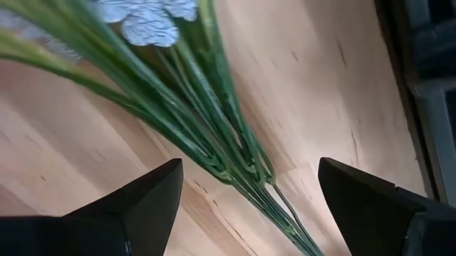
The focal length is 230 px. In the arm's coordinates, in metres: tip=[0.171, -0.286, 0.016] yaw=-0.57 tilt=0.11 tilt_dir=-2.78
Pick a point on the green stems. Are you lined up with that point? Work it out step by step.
Green stems: pixel (213, 135)
Where the gripper would land: (252, 146)
Offset right in the image ≈ -0.022 m
Offset up in the image ≈ 0.006 m
Image right, in the arm's axes = (cos(yaw), sin(yaw)) = (cos(-0.57), sin(-0.57)) = (0.842, -0.540)
Image up, in the arm's axes = (-sin(yaw), cos(yaw)) = (0.540, 0.842)
Move = offset right * image right + offset up * image up = -0.022 * (0.842, -0.540) + 0.006 * (0.540, 0.842) = (-0.015, 0.017) m
New position = tip + move = (0.171, -0.286) + (-0.015, 0.017) = (0.156, -0.269) m
Distance to move = sqrt((-0.015)^2 + 0.017^2) = 0.023 m
Lined up (within 0.02 m)? 0.023 >= 0.02, so no
